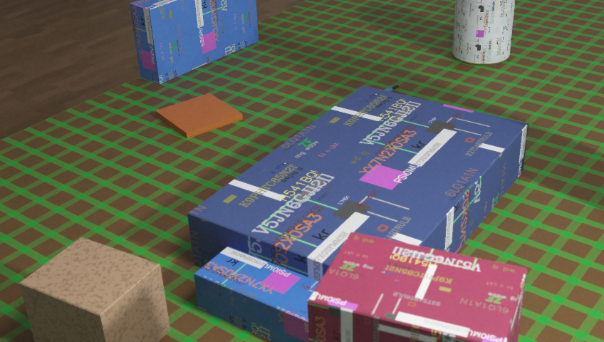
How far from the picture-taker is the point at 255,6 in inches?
43.75

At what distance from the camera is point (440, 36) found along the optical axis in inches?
44.50

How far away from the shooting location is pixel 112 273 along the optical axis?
22.84 inches

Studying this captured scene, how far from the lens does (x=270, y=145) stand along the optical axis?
2.863 ft

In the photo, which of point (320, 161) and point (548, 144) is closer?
point (320, 161)

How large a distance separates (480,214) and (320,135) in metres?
0.168

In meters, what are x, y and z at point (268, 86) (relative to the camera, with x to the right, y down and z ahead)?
(-0.041, -0.106, 1.006)

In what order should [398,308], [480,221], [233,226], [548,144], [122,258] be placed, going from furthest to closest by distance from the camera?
[548,144]
[480,221]
[233,226]
[122,258]
[398,308]

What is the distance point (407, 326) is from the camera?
0.385 meters

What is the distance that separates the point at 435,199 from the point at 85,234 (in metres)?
0.320

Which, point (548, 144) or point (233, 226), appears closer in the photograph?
point (233, 226)

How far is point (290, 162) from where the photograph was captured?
730 mm

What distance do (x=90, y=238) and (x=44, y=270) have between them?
0.148 metres

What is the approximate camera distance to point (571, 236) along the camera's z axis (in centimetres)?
70.7

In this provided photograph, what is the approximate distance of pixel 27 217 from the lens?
76.7 cm

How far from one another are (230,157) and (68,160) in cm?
17.4

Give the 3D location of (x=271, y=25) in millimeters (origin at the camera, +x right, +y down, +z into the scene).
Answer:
(-45, -216, 1195)

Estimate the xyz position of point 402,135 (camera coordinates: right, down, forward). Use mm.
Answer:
(95, -34, 765)

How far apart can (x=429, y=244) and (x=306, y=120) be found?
0.329 metres

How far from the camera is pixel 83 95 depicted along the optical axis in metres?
2.526

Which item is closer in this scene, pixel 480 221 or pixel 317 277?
pixel 317 277

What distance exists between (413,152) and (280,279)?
199 millimetres

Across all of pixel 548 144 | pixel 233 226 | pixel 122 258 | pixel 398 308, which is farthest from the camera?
pixel 548 144
